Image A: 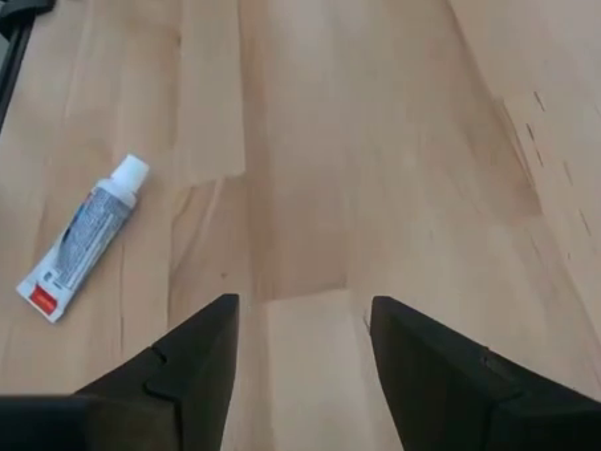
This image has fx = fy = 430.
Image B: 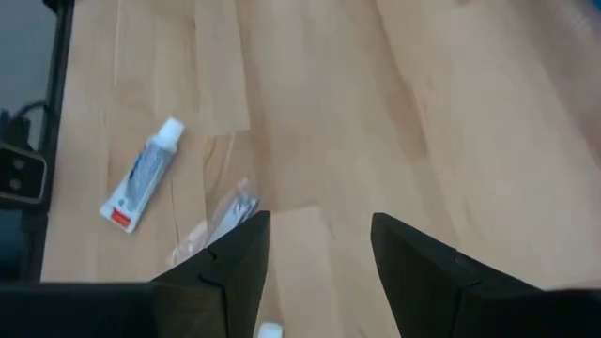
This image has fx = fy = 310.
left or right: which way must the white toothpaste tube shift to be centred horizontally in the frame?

right

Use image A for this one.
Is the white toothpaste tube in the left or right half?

left

